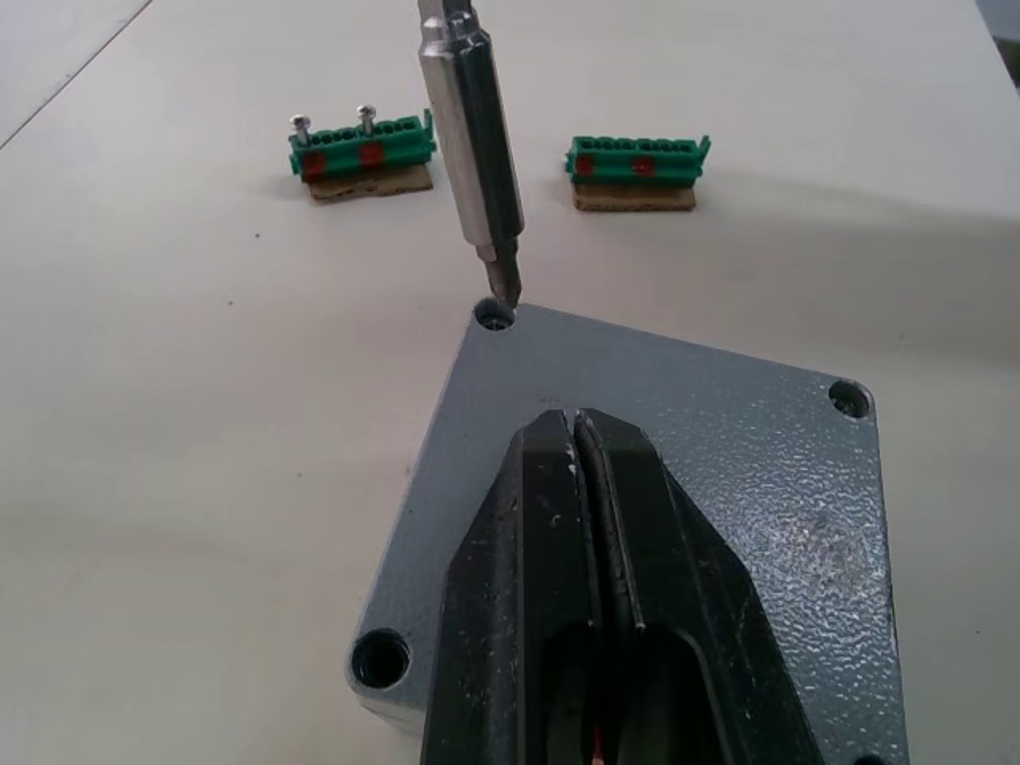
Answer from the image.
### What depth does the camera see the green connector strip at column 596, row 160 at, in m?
around 0.202 meters

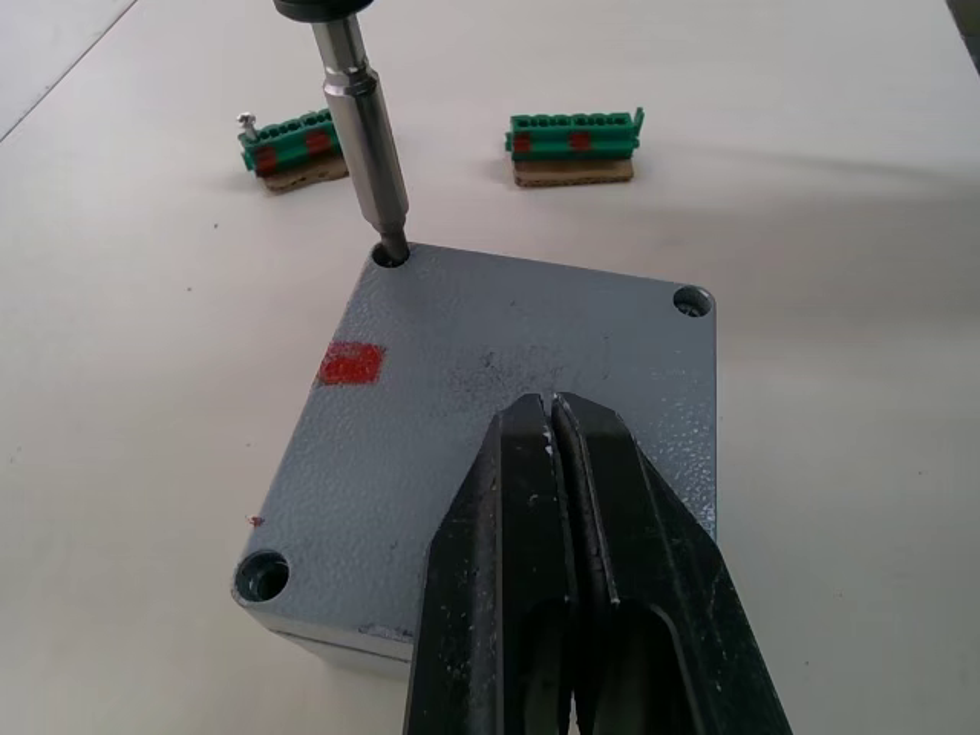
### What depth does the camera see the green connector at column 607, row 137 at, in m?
around 0.201 meters

